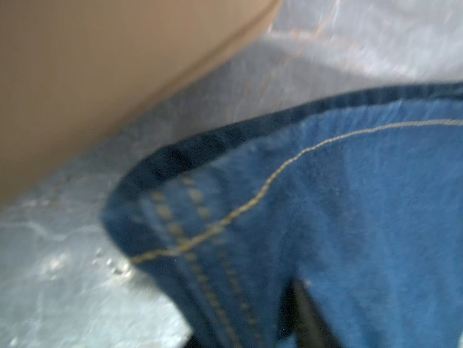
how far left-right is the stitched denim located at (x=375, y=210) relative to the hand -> right 0.069 meters
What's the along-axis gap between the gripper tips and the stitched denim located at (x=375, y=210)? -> 0.032 meters
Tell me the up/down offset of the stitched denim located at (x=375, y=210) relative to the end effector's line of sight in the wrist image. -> up 0.018 meters
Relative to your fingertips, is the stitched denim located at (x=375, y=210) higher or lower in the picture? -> higher
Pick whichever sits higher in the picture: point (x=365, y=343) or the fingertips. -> the fingertips
